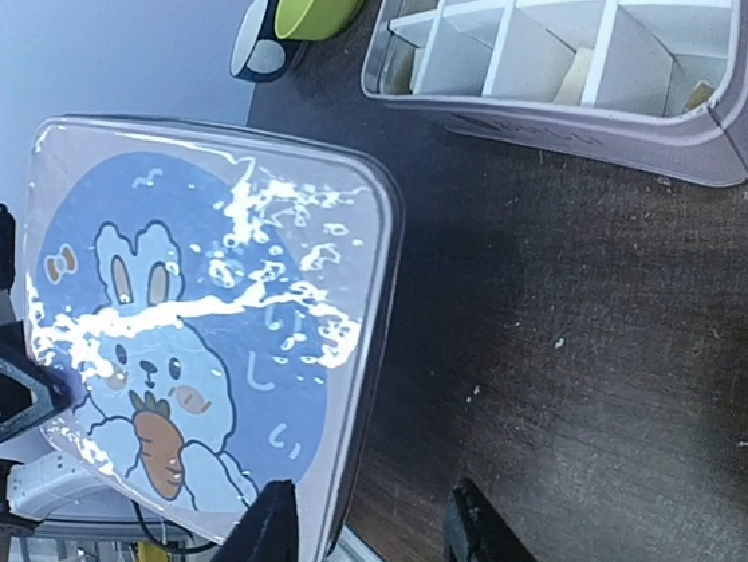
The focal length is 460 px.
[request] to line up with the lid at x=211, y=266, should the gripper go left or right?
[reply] Left
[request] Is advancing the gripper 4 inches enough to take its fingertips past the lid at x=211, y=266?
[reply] Yes
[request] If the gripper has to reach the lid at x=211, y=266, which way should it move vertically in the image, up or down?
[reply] Up
